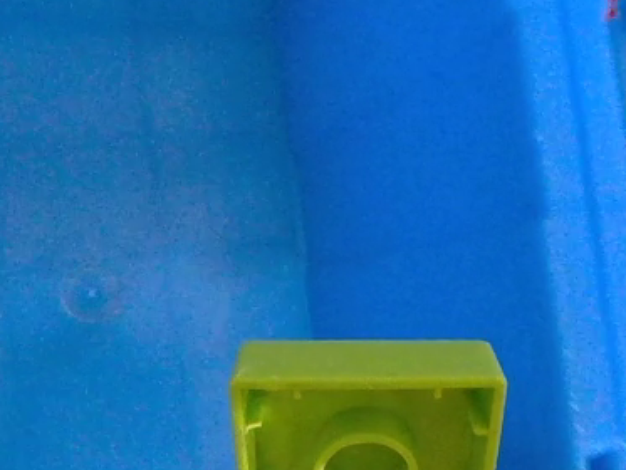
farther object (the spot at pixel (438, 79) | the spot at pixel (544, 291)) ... the spot at pixel (438, 79)
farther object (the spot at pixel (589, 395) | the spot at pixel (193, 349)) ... the spot at pixel (193, 349)
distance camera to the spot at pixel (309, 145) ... 19.8 centimeters
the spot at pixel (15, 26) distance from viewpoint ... 18.8 centimeters
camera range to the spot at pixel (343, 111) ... 17.6 centimeters
